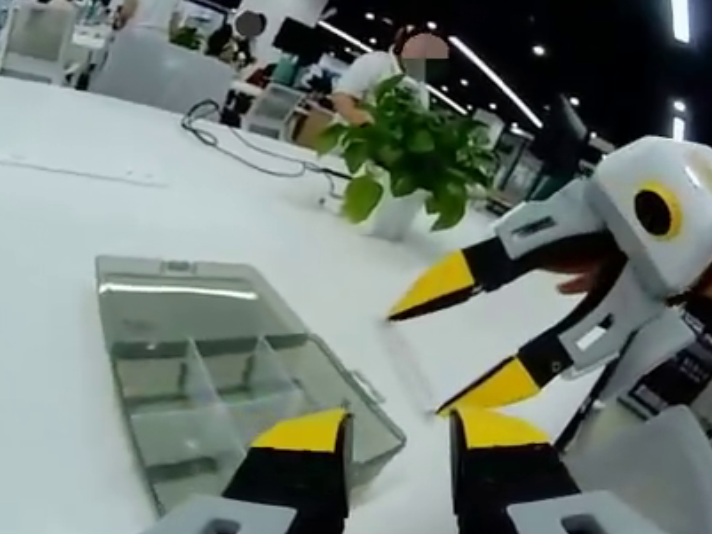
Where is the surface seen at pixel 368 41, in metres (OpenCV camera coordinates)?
(0.120, -3.697, 5.365)

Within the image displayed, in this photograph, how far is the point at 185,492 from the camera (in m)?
0.169

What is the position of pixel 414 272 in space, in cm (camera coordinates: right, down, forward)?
(10.4, 1.0, 66.2)

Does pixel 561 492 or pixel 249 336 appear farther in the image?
pixel 249 336

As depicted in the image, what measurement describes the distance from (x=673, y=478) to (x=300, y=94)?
3.276 meters

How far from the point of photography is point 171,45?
3.008 feet

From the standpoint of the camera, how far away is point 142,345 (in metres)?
0.202

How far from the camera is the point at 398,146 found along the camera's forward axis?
2.193ft

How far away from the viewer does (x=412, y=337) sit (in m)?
0.447

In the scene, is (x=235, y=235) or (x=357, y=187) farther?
(x=357, y=187)

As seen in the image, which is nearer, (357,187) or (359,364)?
(359,364)

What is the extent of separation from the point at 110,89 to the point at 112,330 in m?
1.027

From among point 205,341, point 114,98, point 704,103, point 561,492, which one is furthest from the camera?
point 704,103

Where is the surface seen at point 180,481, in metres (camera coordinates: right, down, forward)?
(-0.105, 0.124, 0.174)

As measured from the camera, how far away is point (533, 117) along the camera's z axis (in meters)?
5.266

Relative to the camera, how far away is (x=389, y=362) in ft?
1.256

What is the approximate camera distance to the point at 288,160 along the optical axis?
1019 millimetres

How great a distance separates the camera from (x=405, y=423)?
0.307 m

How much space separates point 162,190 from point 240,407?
0.384m

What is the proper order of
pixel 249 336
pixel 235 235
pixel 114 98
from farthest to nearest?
1. pixel 114 98
2. pixel 235 235
3. pixel 249 336

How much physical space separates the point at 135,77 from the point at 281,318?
40.83 inches

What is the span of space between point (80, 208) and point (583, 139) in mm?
2436

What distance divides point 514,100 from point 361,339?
6.095 metres
